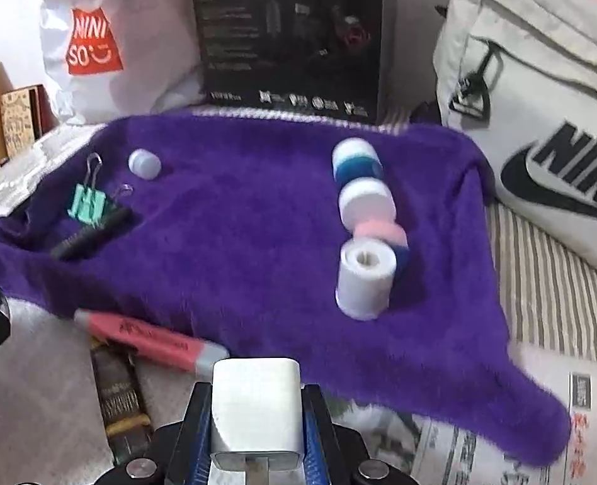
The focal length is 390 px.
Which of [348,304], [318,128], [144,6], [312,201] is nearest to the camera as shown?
[348,304]

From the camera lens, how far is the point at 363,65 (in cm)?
36.5

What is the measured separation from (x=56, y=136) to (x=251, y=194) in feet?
1.143

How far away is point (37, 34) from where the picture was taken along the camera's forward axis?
22.89 inches

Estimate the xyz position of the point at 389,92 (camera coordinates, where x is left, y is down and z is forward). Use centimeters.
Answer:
(-11.6, -19.0, 45.6)

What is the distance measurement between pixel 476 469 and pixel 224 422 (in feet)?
0.405

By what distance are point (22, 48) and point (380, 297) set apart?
88.8cm

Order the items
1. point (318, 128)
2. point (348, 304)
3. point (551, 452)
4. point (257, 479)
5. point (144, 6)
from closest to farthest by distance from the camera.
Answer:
1. point (257, 479)
2. point (551, 452)
3. point (348, 304)
4. point (318, 128)
5. point (144, 6)

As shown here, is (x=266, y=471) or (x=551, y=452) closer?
(x=266, y=471)

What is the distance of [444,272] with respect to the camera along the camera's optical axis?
228 mm

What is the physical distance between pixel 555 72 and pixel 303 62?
0.253 metres

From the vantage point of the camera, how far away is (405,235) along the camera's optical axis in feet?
0.768

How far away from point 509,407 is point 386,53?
1.195 ft

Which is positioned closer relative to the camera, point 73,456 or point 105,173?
point 73,456

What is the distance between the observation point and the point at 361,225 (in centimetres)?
23.8

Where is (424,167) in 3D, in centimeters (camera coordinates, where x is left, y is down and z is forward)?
(-10.0, -6.1, 29.3)

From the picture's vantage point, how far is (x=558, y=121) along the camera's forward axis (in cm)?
22.3

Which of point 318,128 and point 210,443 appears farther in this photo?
point 318,128

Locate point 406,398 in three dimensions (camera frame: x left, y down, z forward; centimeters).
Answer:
(-4.9, 6.8, 15.8)

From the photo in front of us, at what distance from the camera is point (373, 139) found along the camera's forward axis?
305mm

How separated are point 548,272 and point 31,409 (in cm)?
34.3

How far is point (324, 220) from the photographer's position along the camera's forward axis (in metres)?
0.267

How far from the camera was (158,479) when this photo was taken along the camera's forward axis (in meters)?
0.067
